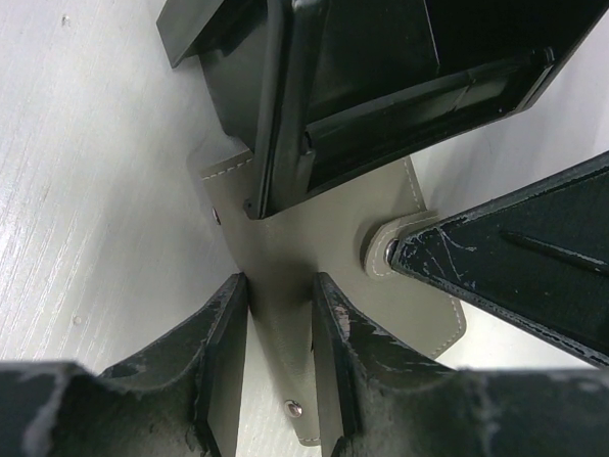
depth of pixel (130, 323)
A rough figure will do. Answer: I'd estimate 132 mm.
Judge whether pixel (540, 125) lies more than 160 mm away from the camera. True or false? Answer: true
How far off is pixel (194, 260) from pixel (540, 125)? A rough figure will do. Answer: Best guess: 172 mm.
